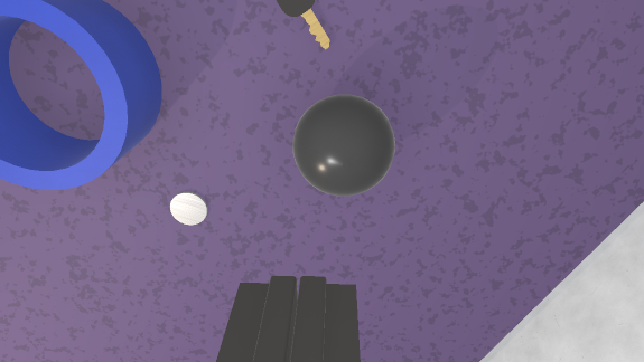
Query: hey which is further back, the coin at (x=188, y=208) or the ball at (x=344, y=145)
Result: the coin
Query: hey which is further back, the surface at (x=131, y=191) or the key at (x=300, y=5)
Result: the surface at (x=131, y=191)
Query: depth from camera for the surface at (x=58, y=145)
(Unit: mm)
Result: approximately 255 millimeters
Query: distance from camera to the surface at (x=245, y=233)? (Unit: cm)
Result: approximately 29.7 centimeters
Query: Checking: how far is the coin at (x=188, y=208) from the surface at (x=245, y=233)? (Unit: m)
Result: approximately 0.042 meters
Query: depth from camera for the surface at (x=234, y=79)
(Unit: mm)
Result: approximately 252 millimeters
